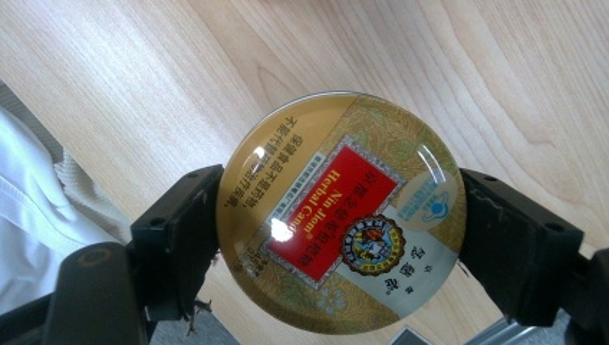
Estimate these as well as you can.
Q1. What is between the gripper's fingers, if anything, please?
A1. A round, gold-coloured candy tin.

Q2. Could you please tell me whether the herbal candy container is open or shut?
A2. It is shut.

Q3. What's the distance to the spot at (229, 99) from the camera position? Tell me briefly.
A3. Depth: 193 millimetres.

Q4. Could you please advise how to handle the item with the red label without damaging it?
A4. Grip it gently by its sides, as squeezing too hard could dent the thin metal.

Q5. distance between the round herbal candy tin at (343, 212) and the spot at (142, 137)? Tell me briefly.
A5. Roughly 162 millimetres in a straight line.

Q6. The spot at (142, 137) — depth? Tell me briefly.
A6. About 195 millimetres.

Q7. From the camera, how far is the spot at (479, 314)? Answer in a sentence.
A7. I'd estimate 229 millimetres.

